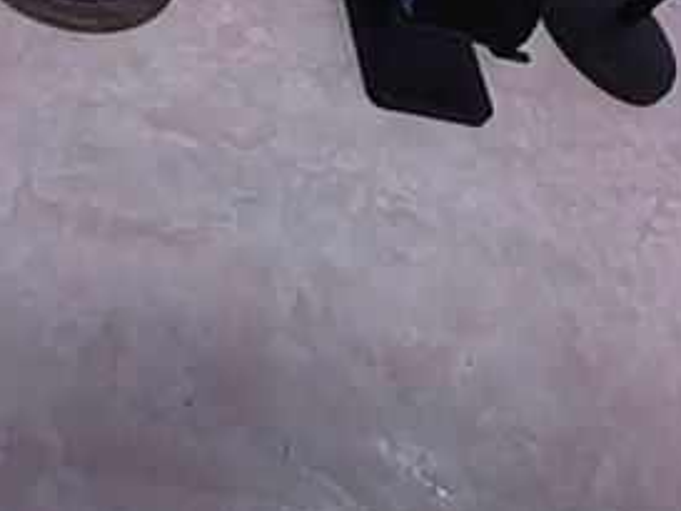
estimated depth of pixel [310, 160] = 0.368m
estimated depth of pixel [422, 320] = 0.355m
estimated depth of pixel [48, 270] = 0.285m
